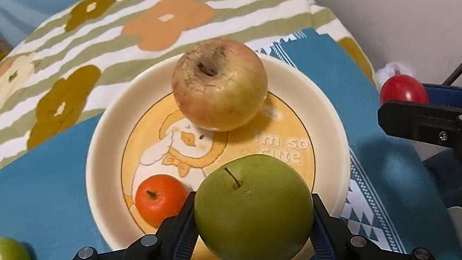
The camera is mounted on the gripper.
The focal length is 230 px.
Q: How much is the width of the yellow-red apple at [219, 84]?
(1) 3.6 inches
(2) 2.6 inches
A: (2) 2.6 inches
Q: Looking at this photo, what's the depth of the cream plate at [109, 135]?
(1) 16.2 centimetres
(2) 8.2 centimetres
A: (1) 16.2 centimetres
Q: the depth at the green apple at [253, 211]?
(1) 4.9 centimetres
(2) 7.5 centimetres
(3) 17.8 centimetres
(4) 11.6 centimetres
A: (2) 7.5 centimetres
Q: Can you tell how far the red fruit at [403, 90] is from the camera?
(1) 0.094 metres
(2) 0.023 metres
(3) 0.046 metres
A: (1) 0.094 metres
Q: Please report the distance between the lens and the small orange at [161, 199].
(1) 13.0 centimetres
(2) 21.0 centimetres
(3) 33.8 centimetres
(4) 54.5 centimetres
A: (1) 13.0 centimetres
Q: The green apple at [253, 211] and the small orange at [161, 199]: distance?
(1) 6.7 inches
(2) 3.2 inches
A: (2) 3.2 inches
